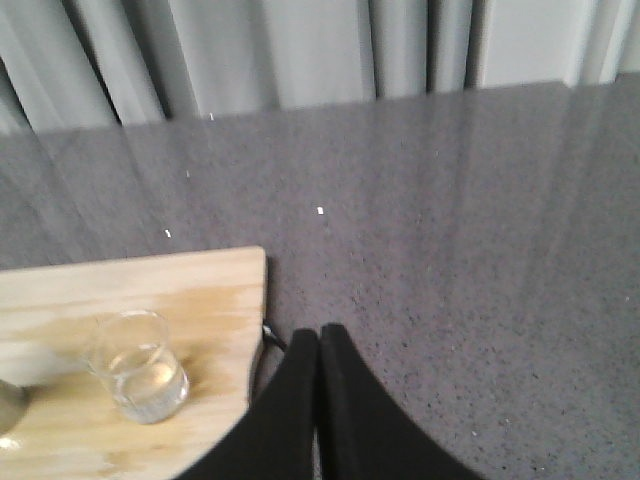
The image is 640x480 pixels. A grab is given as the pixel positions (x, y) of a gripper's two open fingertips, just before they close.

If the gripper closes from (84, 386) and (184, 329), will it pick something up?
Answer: Yes

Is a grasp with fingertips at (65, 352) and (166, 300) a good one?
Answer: No

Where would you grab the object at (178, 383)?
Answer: [[88, 402], [193, 337]]

